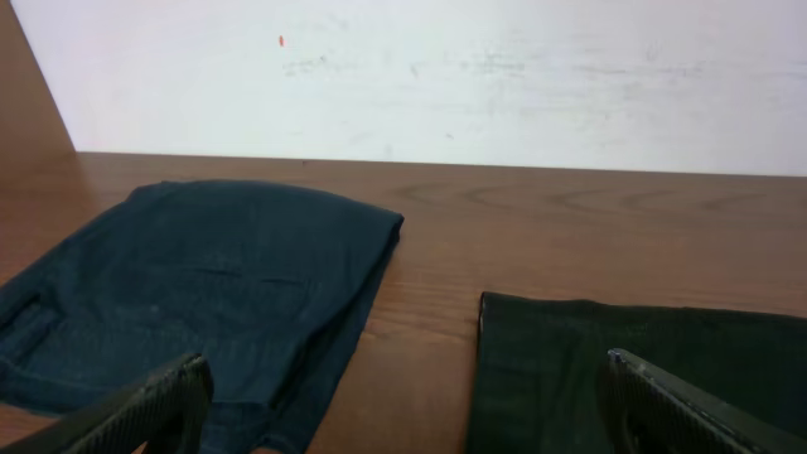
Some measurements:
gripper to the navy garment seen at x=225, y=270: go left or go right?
left
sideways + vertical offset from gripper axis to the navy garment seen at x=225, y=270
14.1 centimetres to the left; 9.6 centimetres down
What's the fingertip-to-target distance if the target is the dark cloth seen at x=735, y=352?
32.2 centimetres
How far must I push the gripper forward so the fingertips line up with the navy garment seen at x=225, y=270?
19.8 centimetres
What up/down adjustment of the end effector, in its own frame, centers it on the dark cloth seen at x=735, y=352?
14.2 centimetres down
